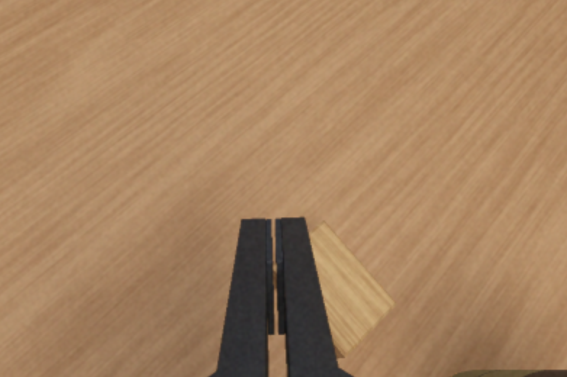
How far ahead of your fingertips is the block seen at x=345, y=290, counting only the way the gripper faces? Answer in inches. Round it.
2 in

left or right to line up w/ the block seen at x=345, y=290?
right

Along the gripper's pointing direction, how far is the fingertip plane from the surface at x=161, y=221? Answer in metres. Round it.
0.09 m

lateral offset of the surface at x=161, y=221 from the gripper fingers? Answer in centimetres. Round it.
left by 5 cm

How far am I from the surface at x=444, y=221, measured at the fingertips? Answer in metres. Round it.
0.14 m

